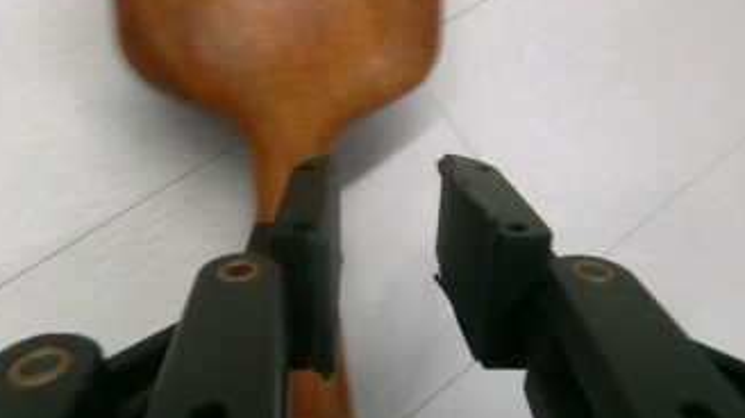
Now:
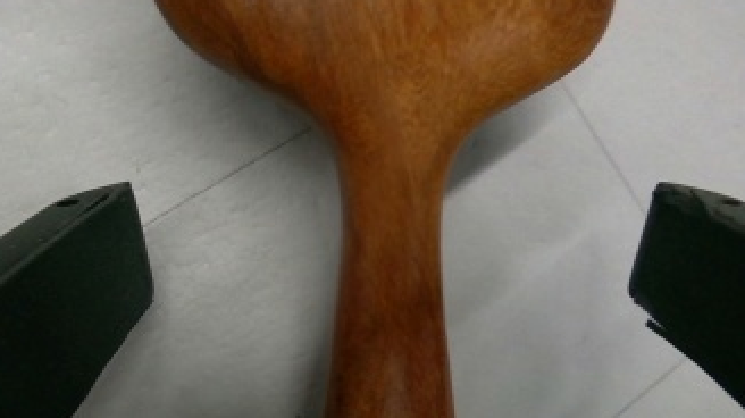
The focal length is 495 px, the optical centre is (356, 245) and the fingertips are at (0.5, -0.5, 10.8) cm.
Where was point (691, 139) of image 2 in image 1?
[538, 140]
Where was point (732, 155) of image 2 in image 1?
[571, 151]
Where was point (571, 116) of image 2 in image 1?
[444, 125]
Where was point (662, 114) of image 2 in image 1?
[514, 121]
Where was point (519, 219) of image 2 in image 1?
[403, 203]
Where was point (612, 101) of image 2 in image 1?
[475, 113]
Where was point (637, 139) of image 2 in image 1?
[495, 141]
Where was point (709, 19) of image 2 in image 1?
[550, 51]
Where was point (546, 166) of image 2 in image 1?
[424, 163]
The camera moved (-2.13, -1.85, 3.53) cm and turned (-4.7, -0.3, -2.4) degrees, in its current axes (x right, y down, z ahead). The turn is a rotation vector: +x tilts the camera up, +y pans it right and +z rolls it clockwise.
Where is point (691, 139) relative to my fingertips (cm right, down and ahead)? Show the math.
In image 1: (538, 140)
Lens distortion: small
Corrected for the turn = (538, 140) rotated by (4.7, 0.3, 2.4) degrees = (550, 105)
Parallax in x = 550 - 691 = -141 px
Pixels from centre = 550 - 356 = 194 px
Depth = (focal length × move right - pixels from centre × move ahead) / parallax = (495 × (-2.13) - 194 × 3.53) / (-141) = (-1054.35 - 684.82) / (-141) = -1739.17 / (-141) = 12.3 cm
Right of the camera = (x - centre x) × depth / focal length = (691 - 356) × 12.3 / 495 = 8.3 cm
Down from the camera = (y - centre y) × depth / focal length = (139 - 245) × 12.3 / 495 = -2.6 cm
Offset = (right, down, depth) - fingertips = (8.3, -2.6, 12.3) - (0.5, -0.5, 10.8) = (7.8, -2.1, 1.5) cm
Would the fingertips close on that exact spot? no
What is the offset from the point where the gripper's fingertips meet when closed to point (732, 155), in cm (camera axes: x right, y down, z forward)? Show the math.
In image 1: (571, 151)
Lens distortion: small
Corrected for the turn = (571, 151) rotated by (4.7, 0.3, 2.4) degrees = (583, 117)
Parallax in x = 583 - 732 = -149 px
Pixels from centre = 583 - 356 = 227 px
Depth = (focal length × move right - pixels from centre × move ahead) / parallax = (495 × (-2.13) - 227 × 3.53) / (-149) = (-1054.35 - 801.31) / (-149) = -1855.66 / (-149) = 12.5 cm
Right of the camera = (x - centre x) × depth / focal length = (732 - 356) × 12.5 / 495 = 9.5 cm
Down from the camera = (y - centre y) × depth / focal length = (155 - 245) × 12.5 / 495 = -2.3 cm
Offset = (right, down, depth) - fingertips = (9.5, -2.3, 12.5) - (0.5, -0.5, 10.8) = (9.0, -1.8, 1.7) cm
Would the fingertips close on that exact spot? no
